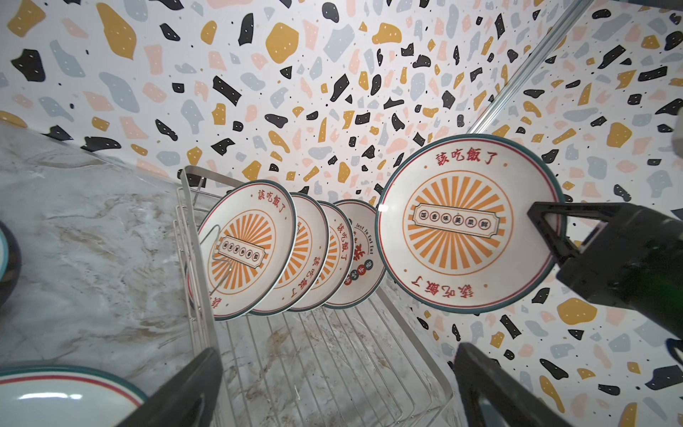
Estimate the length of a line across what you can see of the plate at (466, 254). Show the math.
Physical size ~ 19.7 cm
Opposite edges: (454, 312), (480, 134)
Size in the image = sqrt((480 - 454)**2 + (312 - 134)**2) = 180 px
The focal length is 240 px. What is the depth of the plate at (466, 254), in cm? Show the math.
Distance = focal length * physical size / size in the image = 240 * 19.7 / 180 = 26.3 cm
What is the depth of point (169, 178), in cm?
51.4
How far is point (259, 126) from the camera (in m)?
0.534
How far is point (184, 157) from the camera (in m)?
0.506
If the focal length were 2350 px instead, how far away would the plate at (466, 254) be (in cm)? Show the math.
Distance = focal length * physical size / size in the image = 2350 * 19.7 / 180 = 257.2 cm
